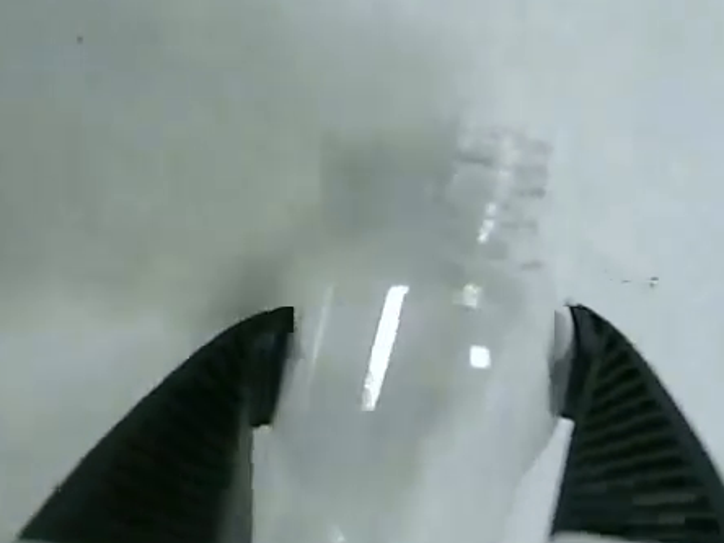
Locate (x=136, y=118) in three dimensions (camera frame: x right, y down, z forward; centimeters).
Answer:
(-3.6, -2.5, 11.9)

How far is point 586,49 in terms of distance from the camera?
11.9 centimetres

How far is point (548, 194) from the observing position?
5.01 inches

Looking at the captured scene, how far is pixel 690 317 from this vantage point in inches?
5.41

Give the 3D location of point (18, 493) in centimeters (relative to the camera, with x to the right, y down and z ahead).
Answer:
(-6.4, 4.1, 14.1)

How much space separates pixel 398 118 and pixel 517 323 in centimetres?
4.3

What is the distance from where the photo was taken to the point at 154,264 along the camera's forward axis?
0.418 feet

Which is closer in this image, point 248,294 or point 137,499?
point 137,499

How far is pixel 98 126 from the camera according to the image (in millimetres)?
119

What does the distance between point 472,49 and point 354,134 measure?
2.4 cm

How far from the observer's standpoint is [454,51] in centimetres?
11.8

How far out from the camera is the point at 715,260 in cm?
13.4

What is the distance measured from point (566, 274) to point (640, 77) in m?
0.036

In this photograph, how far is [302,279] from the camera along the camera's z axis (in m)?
0.130

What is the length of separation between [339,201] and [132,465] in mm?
54

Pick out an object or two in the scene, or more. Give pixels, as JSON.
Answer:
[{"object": "uncapped bottle", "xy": [405, 434]}]

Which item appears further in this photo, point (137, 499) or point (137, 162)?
point (137, 162)
